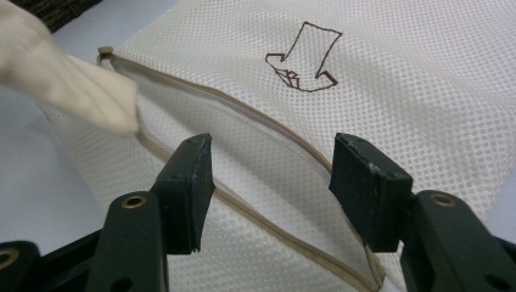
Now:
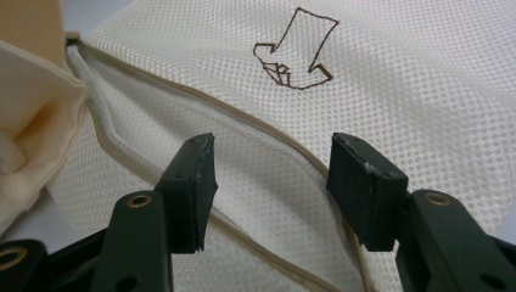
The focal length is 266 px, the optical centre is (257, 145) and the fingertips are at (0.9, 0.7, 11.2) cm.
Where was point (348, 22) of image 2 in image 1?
[350, 33]
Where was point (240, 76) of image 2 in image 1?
[255, 79]
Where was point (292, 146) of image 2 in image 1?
[300, 143]
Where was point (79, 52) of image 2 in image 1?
[112, 65]
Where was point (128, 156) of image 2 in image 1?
[160, 147]
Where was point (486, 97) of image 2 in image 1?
[474, 98]
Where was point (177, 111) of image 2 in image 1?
[199, 109]
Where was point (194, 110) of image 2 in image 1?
[214, 107]
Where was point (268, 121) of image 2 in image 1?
[278, 118]
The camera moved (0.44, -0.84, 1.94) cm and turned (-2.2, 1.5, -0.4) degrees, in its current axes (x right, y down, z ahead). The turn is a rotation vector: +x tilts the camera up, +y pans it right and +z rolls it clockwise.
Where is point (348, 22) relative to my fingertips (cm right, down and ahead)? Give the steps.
In image 1: (350, 33)
Lens distortion: small
Corrected for the turn = (350, 33) rotated by (2.2, -1.5, 0.4) degrees = (345, 22)
Parallax in x = 345 − 348 = -3 px, too small to triangulate
Estimated depth ≈ 17.8 cm
Right of the camera = (x − centre x) × depth / focal length = (348 − 257) × 17.8 / 266 = 6.1 cm
Down from the camera = (y − centre y) × depth / focal length = (22 − 145) × 17.8 / 266 = -8.2 cm
Offset = (right, down, depth) − fingertips = (6.1, -8.2, 17.8) − (0.9, 0.7, 11.2) = (5.2, -8.9, 6.6) cm
Between the fingers? no
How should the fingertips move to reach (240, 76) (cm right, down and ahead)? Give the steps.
In image 1: (255, 79)
Lens distortion: small
Corrected for the turn = (255, 79) rotated by (2.2, -1.5, 0.4) degrees = (248, 68)
Parallax in x = 248 − 240 = 8 px, too small to triangulate
Estimated depth ≈ 17.4 cm
Right of the camera = (x − centre x) × depth / focal length = (240 − 257) × 17.4 / 266 = -1.1 cm
Down from the camera = (y − centre y) × depth / focal length = (76 − 145) × 17.4 / 266 = -4.5 cm
Offset = (right, down, depth) − fingertips = (-1.1, -4.5, 17.4) − (0.9, 0.7, 11.2) = (-2.0, -5.2, 6.2) cm
Between the fingers? no
